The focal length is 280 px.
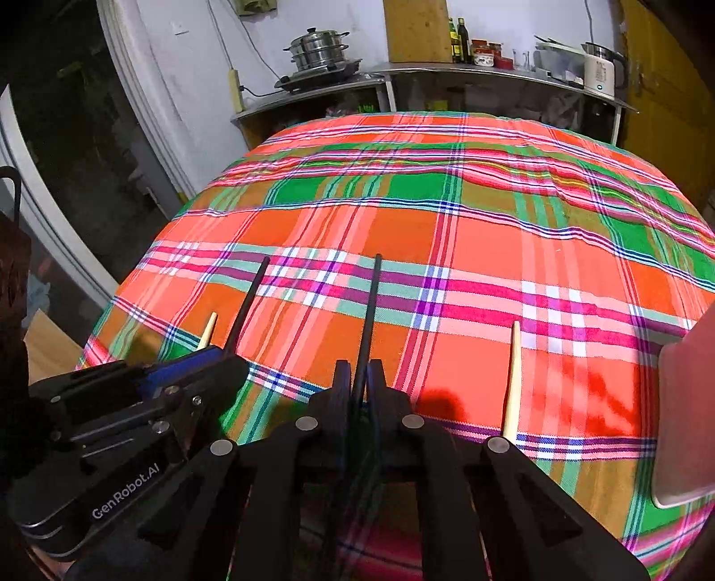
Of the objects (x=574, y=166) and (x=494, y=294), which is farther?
(x=574, y=166)

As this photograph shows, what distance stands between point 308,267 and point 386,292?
55mm

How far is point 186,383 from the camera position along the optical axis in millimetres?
105

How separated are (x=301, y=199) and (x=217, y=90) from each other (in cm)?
120.0

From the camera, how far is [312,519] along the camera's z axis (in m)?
0.089

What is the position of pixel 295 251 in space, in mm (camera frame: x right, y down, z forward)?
(-41, -34, 187)

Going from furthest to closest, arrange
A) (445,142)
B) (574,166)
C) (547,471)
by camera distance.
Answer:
(445,142), (574,166), (547,471)

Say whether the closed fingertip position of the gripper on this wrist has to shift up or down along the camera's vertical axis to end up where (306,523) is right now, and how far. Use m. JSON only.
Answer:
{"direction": "down", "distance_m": 0.059}

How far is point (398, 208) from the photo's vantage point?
7.34 inches

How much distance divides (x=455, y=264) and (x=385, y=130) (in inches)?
11.14

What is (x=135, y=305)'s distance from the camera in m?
0.203

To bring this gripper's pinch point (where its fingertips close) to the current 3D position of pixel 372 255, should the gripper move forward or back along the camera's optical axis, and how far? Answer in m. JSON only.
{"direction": "forward", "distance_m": 0.039}

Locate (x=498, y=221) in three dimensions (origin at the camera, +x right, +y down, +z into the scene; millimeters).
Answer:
(96, -53, 162)

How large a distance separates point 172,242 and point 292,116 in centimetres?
119.4

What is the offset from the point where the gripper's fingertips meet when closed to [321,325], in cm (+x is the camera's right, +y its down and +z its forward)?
(-1.9, -2.3, 1.8)

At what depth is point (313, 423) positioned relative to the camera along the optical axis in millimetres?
77

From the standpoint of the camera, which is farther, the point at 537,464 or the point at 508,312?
the point at 508,312

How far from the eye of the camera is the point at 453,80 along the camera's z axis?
36.80 inches

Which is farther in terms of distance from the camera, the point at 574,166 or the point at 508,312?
the point at 574,166

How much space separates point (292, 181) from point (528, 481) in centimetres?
28.2

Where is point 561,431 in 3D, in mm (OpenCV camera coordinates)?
(91, 58, 85)

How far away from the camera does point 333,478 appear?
0.064 meters

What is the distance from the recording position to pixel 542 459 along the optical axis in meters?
0.082

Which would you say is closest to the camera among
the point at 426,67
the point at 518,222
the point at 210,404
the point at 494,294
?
the point at 210,404

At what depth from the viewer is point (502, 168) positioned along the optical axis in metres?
0.197

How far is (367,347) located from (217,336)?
0.095 m

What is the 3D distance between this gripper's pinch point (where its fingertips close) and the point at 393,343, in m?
0.024
